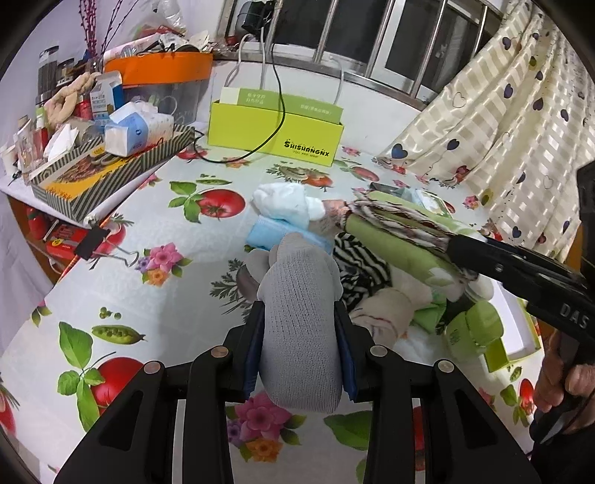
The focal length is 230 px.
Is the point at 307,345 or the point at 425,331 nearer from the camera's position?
the point at 307,345

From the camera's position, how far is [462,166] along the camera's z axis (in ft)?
1.743

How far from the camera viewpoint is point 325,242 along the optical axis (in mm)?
233

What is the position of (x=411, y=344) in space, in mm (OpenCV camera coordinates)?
(118, 97, 198)

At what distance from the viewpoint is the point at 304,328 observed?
8.4 centimetres

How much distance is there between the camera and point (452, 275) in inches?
4.99

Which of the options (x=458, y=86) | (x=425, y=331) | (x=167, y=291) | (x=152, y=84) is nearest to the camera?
(x=167, y=291)

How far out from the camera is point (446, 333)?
0.669 ft

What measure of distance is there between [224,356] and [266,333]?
0.070 ft

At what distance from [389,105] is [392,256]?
55.8cm

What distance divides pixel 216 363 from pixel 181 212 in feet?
0.781

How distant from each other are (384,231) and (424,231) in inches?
1.17

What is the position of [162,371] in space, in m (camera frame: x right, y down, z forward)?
(-0.047, 0.043, 0.063)

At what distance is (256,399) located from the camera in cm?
13.9

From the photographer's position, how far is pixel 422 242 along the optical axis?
0.451 feet

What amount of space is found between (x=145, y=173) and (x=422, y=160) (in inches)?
26.97

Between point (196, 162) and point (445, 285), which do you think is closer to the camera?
point (445, 285)

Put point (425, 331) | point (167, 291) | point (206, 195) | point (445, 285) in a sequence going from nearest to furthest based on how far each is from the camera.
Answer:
point (445, 285) → point (167, 291) → point (425, 331) → point (206, 195)

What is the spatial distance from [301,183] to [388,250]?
0.831 feet

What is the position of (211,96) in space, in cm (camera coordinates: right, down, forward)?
(-24.2, -44.2, 51.9)

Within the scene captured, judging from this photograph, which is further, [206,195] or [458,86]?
[458,86]

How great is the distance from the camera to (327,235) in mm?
252

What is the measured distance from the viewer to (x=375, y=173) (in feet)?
1.688
